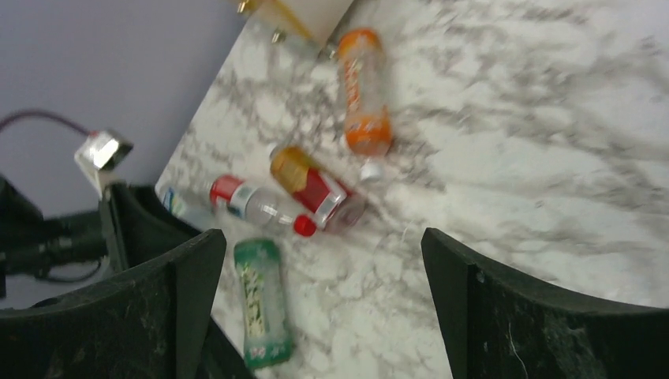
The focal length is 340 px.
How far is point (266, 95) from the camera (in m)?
0.634
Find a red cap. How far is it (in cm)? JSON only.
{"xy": [305, 228], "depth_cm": 47.5}
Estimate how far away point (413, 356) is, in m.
0.409
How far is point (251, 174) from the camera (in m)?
0.609
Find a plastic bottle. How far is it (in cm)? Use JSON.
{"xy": [368, 130], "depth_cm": 43.5}
